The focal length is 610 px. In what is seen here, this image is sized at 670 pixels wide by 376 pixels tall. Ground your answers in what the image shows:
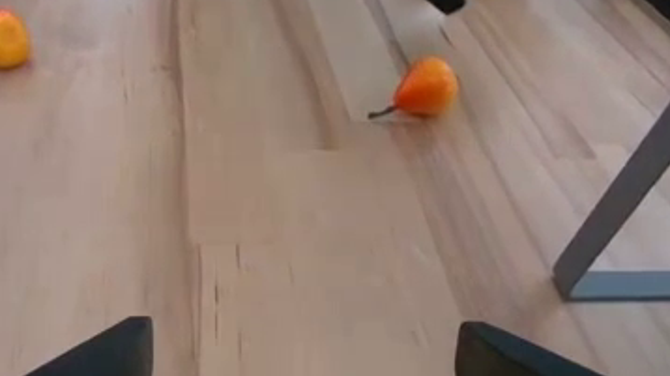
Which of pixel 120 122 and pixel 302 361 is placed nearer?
pixel 302 361

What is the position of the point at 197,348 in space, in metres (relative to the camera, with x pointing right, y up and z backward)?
(-0.052, -0.061, -0.223)

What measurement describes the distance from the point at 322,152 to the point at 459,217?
0.250 feet

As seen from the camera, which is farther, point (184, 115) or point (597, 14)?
point (597, 14)

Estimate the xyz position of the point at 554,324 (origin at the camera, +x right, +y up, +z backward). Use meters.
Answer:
(0.091, -0.058, -0.266)

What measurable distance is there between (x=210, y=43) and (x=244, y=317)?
0.684 ft

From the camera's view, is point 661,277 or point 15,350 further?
point 661,277

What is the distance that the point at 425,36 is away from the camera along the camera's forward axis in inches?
17.27

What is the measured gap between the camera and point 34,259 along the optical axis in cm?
23.9

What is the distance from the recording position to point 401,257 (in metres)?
0.279

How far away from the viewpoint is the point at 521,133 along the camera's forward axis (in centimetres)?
36.8

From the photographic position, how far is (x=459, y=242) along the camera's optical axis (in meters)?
0.292

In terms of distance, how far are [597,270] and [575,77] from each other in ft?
0.577

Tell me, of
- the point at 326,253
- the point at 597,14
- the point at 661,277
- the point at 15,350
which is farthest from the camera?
the point at 597,14

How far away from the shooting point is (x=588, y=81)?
1.408ft

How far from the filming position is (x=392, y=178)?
31.9 centimetres

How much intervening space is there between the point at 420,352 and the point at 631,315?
0.334 ft

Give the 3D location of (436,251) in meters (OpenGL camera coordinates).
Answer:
(0.045, -0.029, -0.285)

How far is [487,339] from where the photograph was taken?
10.0cm

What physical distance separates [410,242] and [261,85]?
137 millimetres

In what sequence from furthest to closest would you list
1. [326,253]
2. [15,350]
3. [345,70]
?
[345,70] → [326,253] → [15,350]

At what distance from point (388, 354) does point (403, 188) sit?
0.329ft

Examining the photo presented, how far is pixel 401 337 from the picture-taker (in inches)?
9.66
